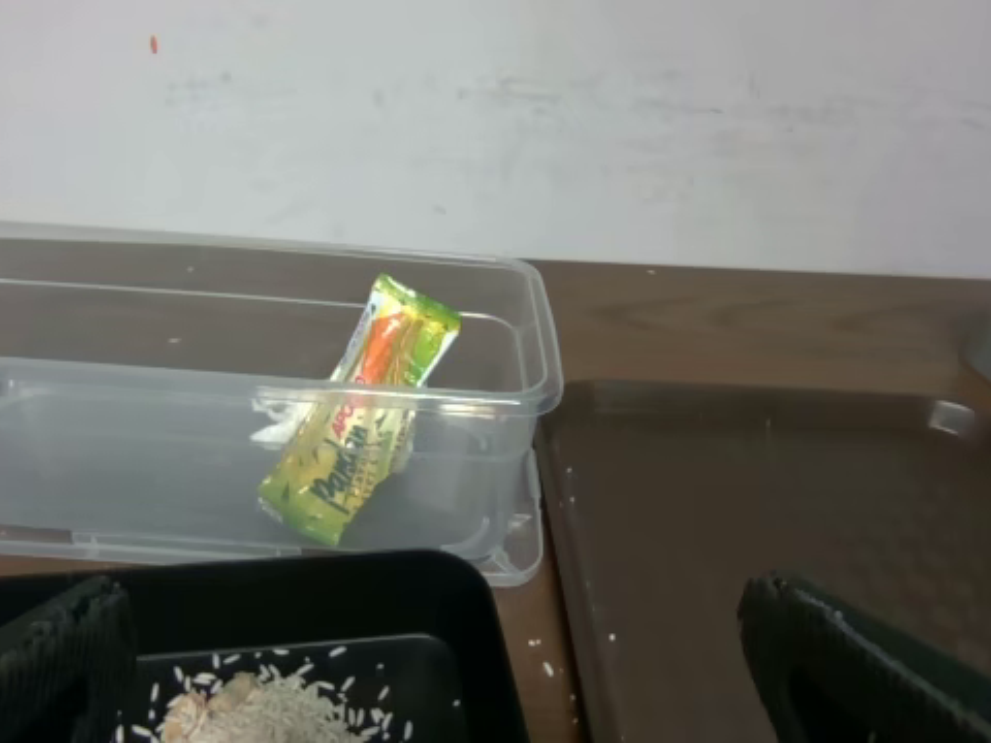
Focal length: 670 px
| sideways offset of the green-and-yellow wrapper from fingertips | Left 37 millimetres. |
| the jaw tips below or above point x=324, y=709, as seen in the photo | Above. |
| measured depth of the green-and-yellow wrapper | 278 millimetres. |
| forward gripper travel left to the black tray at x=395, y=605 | 131 millimetres. |
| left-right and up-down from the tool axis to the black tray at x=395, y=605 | Left 15 millimetres and down 132 millimetres. |
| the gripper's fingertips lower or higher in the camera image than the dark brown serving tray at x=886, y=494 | Lower. |
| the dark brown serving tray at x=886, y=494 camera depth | 366 millimetres. |
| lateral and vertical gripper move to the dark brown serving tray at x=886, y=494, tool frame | Right 249 millimetres and down 149 millimetres. |
